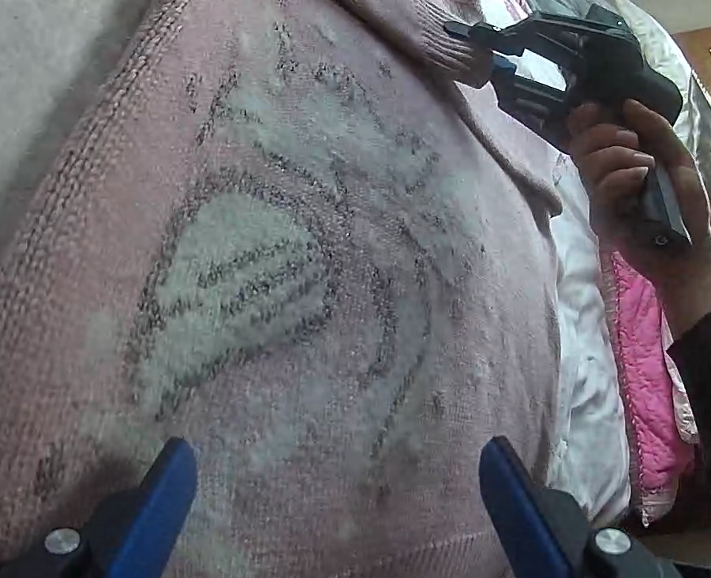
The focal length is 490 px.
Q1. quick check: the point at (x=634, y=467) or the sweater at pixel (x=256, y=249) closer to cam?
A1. sweater at pixel (x=256, y=249)

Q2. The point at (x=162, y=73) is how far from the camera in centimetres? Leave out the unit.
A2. 10.6

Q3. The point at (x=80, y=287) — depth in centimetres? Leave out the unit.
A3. 9.0

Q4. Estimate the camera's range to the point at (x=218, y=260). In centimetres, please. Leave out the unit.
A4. 13.6

